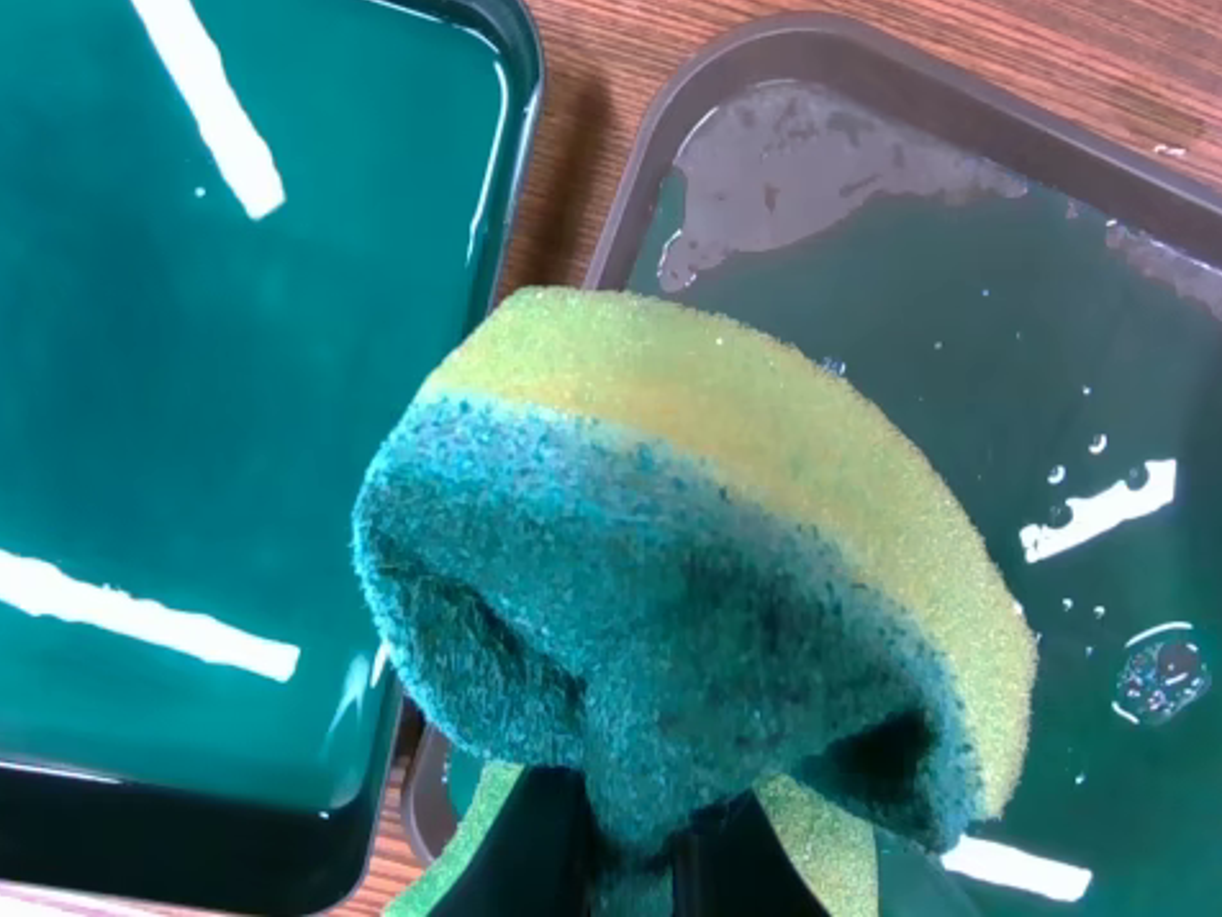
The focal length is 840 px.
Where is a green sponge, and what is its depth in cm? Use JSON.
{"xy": [691, 599], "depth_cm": 6.8}
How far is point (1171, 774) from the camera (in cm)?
31.2
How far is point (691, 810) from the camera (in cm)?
7.0
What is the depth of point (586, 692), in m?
0.08
